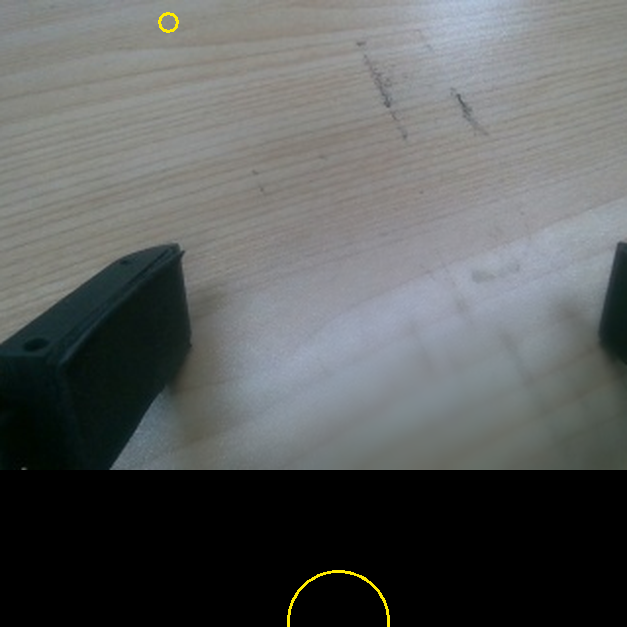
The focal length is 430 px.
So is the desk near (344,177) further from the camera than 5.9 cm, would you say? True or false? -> true
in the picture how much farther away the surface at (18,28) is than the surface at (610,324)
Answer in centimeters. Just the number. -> 6.8
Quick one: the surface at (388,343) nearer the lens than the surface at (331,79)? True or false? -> true
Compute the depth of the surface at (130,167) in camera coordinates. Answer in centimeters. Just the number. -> 12.2
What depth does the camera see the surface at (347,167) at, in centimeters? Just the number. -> 11.6
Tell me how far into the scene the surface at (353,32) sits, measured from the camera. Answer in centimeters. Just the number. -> 13.9
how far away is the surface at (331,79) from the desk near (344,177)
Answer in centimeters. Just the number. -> 3.6
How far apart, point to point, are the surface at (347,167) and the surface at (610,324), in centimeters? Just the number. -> 7.2
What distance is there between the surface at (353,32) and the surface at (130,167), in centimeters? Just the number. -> 8.2
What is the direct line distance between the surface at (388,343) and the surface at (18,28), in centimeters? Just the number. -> 16.0
